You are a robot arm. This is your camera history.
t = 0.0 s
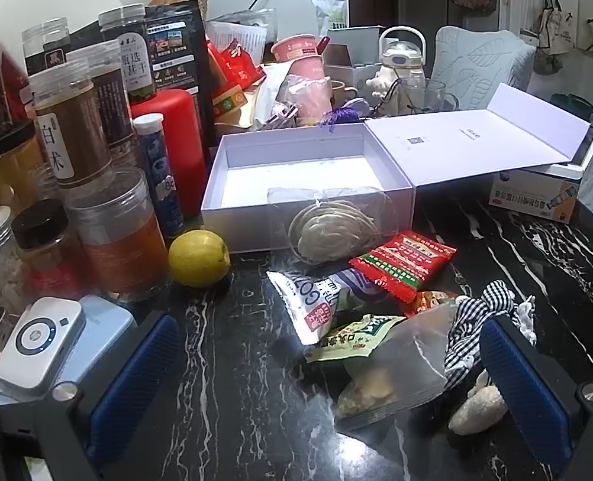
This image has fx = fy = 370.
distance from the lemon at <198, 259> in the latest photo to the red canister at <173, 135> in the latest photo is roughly 16 cm
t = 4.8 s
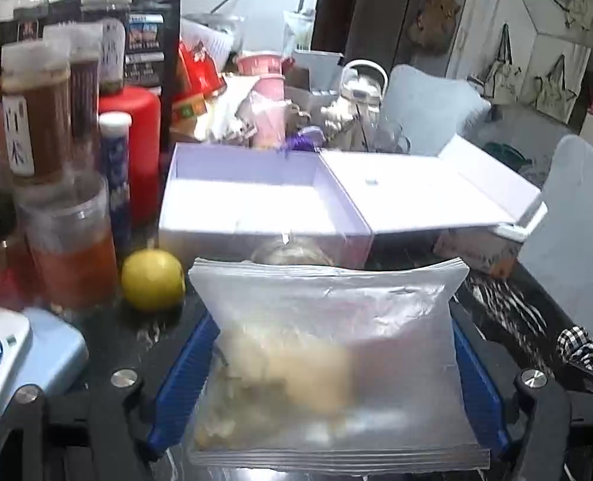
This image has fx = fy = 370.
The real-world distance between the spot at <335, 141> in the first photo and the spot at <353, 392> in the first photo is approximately 41 cm.
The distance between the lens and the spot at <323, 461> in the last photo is 9 cm.
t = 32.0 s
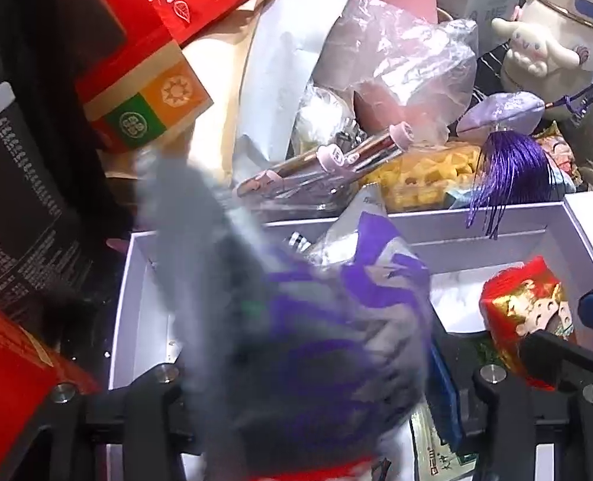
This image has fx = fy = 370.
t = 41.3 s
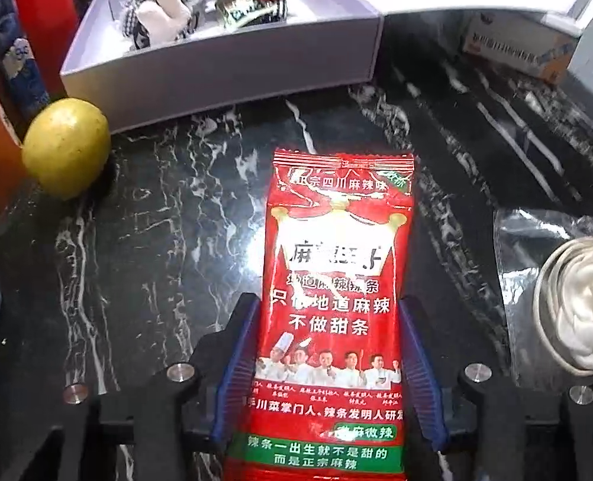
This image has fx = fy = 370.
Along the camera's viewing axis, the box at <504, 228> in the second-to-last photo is 16 cm out.
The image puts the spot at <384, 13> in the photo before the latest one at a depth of 14 cm.
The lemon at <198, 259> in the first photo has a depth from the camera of 32 cm.
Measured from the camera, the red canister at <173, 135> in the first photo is 39 cm away.
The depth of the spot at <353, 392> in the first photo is 23 cm.
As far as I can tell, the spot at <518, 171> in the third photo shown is 16 cm from the camera.
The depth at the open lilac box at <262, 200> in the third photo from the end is 51 cm.
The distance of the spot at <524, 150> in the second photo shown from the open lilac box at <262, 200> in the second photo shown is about 234 cm.
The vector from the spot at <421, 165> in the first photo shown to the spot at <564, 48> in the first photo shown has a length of 219 cm.
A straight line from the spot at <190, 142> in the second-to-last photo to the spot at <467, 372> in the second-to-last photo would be 15 cm long.
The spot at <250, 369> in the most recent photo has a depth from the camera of 10 cm.
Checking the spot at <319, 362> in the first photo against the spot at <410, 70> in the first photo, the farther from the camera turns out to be the spot at <410, 70> in the first photo.
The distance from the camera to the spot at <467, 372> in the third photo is 8 cm.
